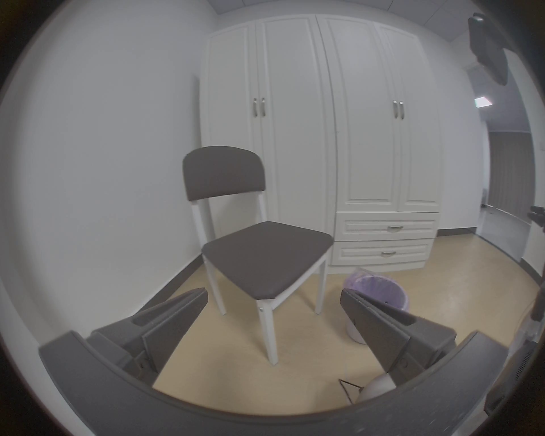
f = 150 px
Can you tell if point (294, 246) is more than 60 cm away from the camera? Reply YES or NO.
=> NO
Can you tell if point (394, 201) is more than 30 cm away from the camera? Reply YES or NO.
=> YES
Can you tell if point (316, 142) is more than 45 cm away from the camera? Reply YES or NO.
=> YES
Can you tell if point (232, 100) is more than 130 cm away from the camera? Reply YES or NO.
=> NO
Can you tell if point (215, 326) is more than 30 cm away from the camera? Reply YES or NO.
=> YES
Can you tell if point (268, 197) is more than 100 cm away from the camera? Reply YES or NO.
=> NO
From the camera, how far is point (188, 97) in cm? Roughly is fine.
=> 84 cm
